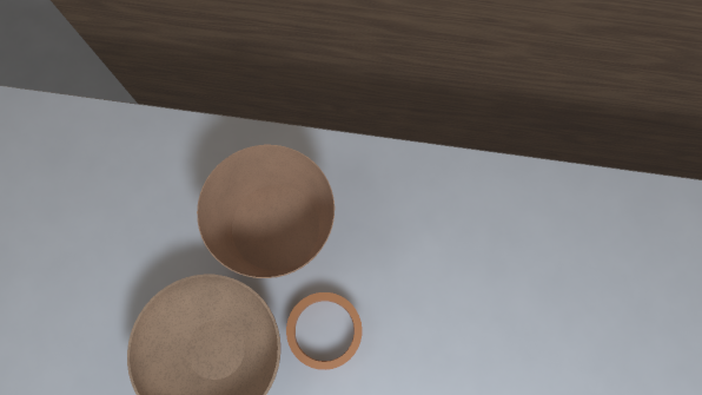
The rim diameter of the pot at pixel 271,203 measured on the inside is 15.8 cm.
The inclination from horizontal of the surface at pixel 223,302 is 35°.
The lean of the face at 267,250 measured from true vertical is 90°.
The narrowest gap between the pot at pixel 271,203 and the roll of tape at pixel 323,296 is 3.8 cm.
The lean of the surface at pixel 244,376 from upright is 60°.
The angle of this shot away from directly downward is 16°.
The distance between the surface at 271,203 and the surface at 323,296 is 14.7 cm.
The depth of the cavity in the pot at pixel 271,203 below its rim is 9.3 cm.
